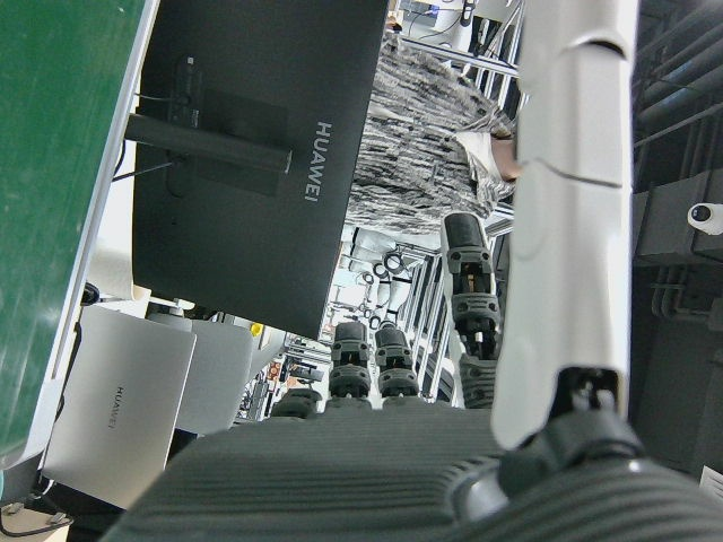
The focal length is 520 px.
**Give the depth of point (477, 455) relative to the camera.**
I'd estimate 12.0 cm.

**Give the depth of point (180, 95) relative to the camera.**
I'd estimate 71.5 cm.

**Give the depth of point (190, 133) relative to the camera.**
I'd estimate 63.7 cm.

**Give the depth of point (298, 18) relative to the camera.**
I'd estimate 66.1 cm.

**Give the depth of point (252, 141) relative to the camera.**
I'd estimate 65.2 cm.

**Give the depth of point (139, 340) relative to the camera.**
I'd estimate 87.0 cm.

